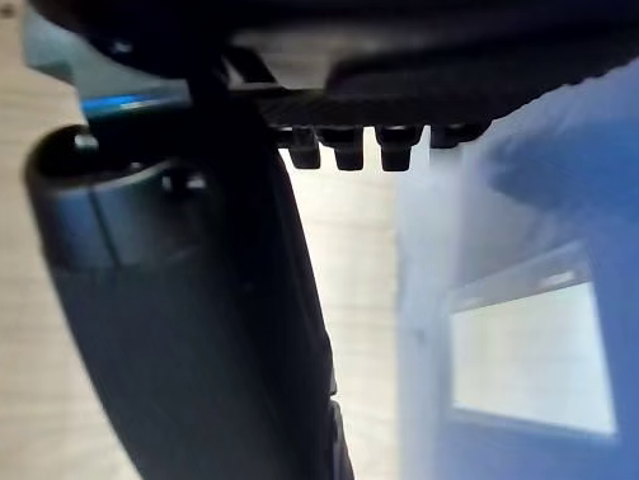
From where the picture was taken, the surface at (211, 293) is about 5.1cm away.
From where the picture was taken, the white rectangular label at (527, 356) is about 15.6cm away.
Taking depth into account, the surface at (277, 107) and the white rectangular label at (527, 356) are 14.9cm apart.
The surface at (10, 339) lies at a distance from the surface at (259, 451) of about 32.6cm.
